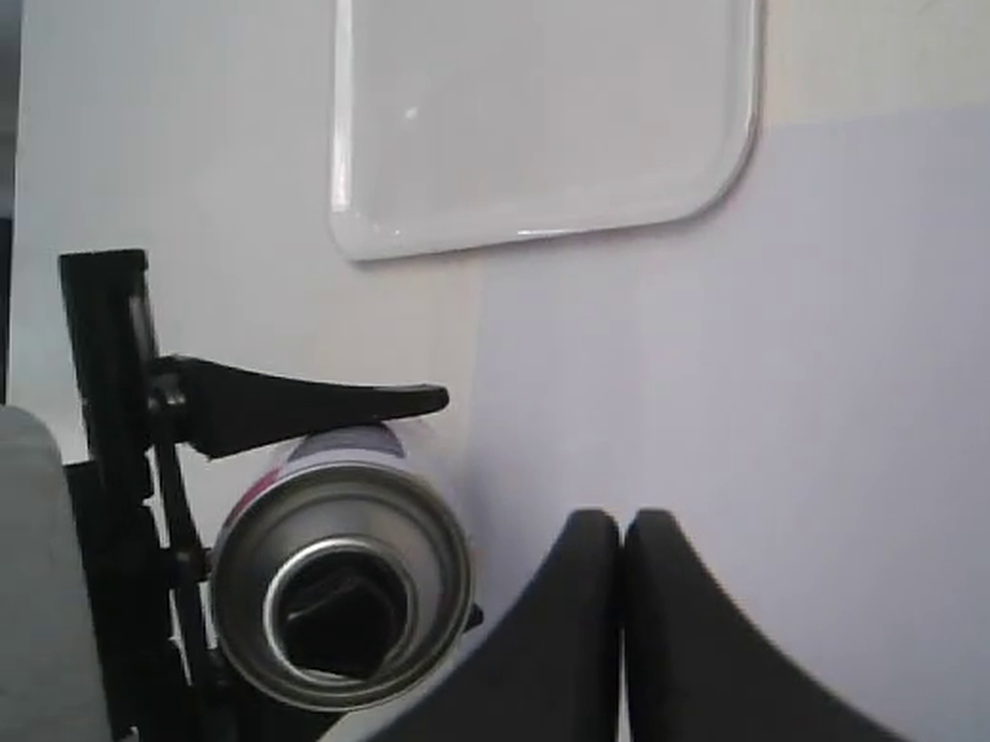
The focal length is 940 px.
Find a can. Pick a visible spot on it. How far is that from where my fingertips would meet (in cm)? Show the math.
Where the fingertips would meet: pixel (620, 635), depth: about 12.0 cm
Can: pixel (339, 558), depth: about 23.4 cm
Forward = object depth - fingertip depth = 23.4 - 12.0 = 11.4 cm
Right of the fingertips: about -6.8 cm
Down from the fingertips: about 1.3 cm
Total distance = sqrt(forward^2 + right^2 + down^2) = sqrt(11.4^2 + (-6.8)^2 + 1.3^2) = 13.3 cm
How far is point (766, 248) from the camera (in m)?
0.285
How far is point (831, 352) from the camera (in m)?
0.269
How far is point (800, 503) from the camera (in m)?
0.274
